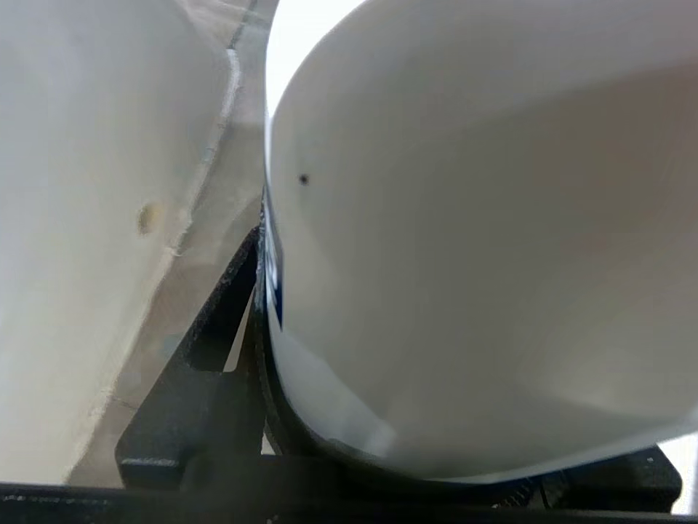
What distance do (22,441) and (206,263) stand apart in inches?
4.92

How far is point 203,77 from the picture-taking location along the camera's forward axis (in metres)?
0.26

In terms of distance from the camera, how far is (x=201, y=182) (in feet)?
0.91

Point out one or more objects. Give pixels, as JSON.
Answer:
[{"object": "cleaner bottle", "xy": [516, 254]}]

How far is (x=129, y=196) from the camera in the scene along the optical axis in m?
0.21

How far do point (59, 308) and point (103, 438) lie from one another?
0.09 m

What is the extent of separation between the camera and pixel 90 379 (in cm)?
22.7

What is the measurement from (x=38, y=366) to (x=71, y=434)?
2.14 inches

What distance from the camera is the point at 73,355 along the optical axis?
0.683 feet

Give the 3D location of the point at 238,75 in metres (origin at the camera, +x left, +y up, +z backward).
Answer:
(0.072, 0.122, -0.302)

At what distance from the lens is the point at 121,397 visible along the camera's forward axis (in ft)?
0.82

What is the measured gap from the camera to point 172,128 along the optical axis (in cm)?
23.7

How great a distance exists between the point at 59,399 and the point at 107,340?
3.4 centimetres

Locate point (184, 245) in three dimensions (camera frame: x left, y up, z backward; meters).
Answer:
(0.097, 0.010, -0.275)

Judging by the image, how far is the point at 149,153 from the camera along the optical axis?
22.2 cm
